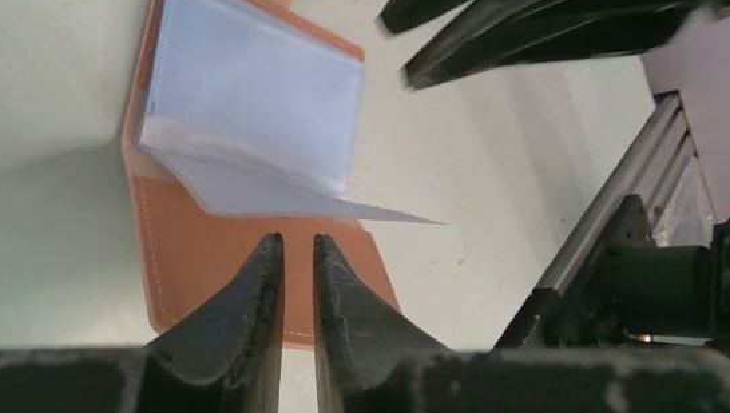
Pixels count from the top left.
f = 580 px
Query: What's the z-distance of the spot at pixel <71, 325> from the camera (meters)?
Result: Approximately 0.173 m.
Query: Camera-to-spot at pixel <586, 162> range (meters)?
Result: Approximately 0.469 m.
Query: What is the true 3D distance from the spot at pixel <178, 306> to the spot at pixel <71, 325> (meters)?
Result: Approximately 0.033 m.
